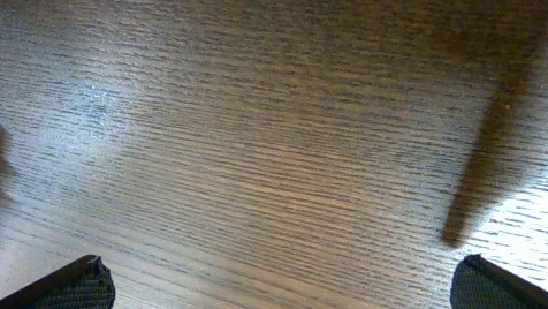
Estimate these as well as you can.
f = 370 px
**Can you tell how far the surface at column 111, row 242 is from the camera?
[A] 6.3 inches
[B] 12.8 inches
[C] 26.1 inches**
A

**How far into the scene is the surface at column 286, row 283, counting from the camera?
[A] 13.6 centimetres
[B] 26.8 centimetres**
A

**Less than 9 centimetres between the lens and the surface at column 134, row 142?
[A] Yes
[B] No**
B

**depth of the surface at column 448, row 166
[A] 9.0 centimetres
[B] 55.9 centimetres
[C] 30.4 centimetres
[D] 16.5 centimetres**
A

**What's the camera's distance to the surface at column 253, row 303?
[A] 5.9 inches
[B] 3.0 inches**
A

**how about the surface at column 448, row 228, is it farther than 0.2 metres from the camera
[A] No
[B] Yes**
A

